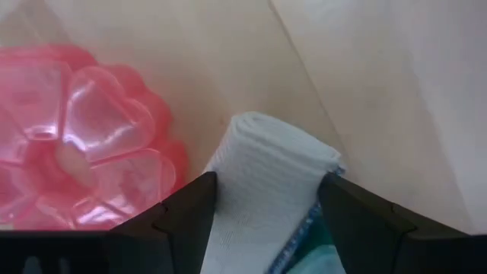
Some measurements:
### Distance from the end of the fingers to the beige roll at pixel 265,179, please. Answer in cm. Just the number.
0.7

